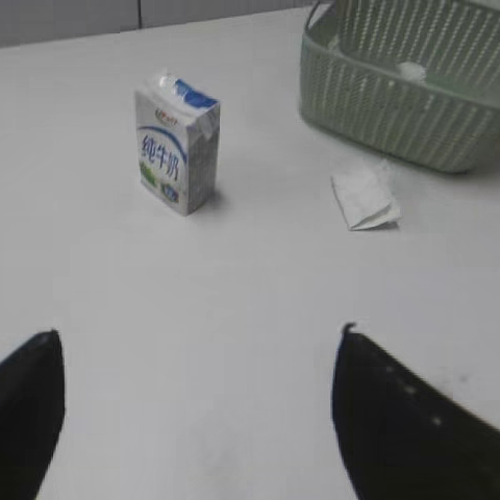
I'd like the distance from the camera to the basket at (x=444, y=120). -> Around 433 mm.
which way in the cam pic up or down so the jaws face the basket -> Up.
How far to the left or right of where the gripper is pointing is the basket? -> 210 mm right.
